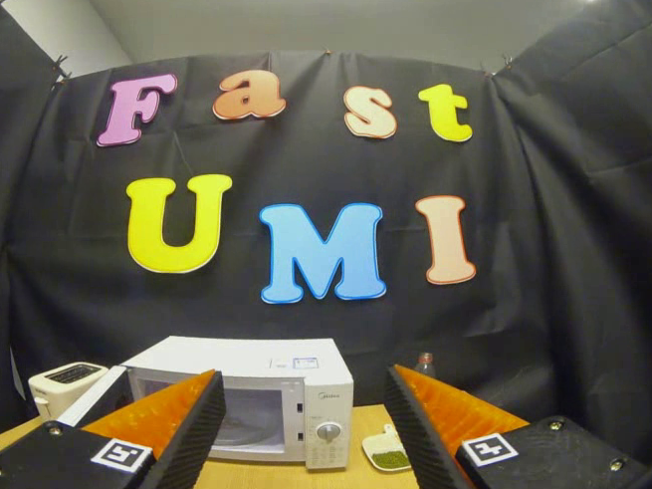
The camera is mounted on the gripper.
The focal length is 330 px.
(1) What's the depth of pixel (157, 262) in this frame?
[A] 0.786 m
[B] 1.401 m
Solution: [A] 0.786 m
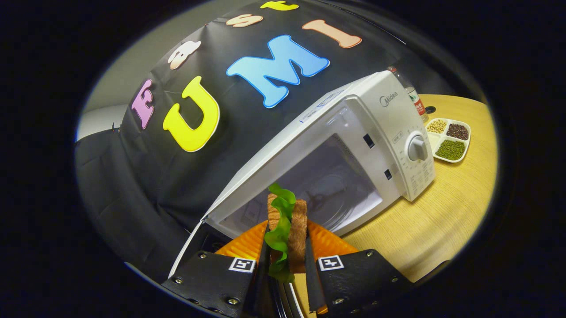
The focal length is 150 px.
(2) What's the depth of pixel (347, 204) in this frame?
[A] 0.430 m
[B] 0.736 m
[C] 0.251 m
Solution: [C] 0.251 m
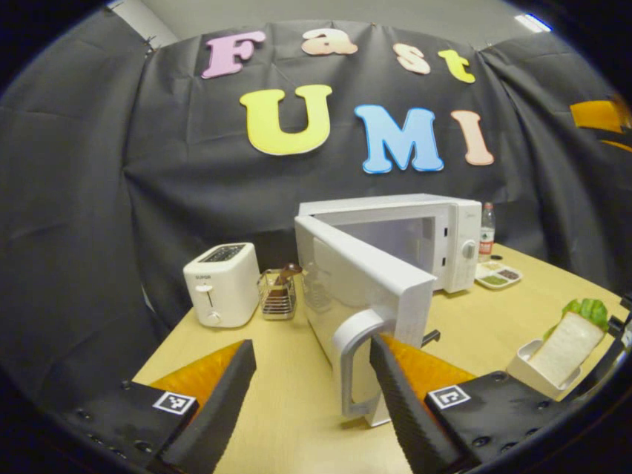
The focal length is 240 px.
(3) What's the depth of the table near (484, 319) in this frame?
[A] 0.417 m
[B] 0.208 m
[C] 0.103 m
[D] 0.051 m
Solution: [A] 0.417 m
